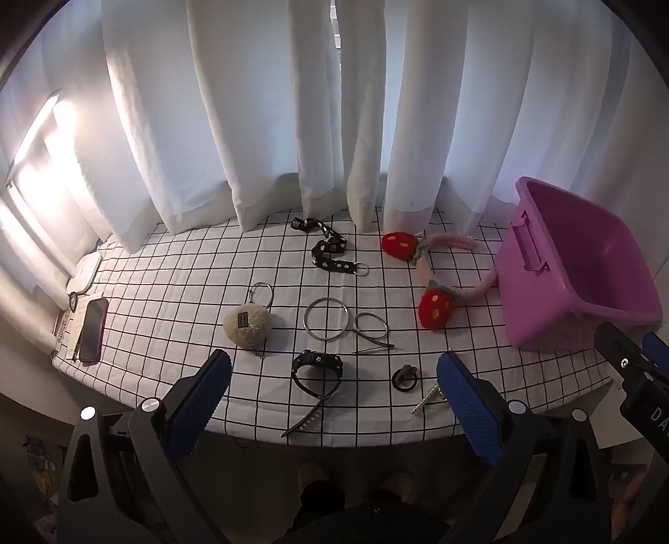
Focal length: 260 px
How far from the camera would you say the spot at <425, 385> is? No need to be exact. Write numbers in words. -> thirteen inches
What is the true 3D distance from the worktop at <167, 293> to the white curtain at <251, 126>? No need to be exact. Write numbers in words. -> fourteen inches
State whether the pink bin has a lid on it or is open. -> The pink bin is open, with no lid on it.
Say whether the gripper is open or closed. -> Open, with jaws wide apart
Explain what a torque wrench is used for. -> It is used to tighten a bolt or nut to a specific torque.
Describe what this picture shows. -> A robot's-eye view of a table with a black-and-white grid cover, holding small accessories such as rings, a strap, a strawberry-decorated headband and a pink bin, with white curtains behind.
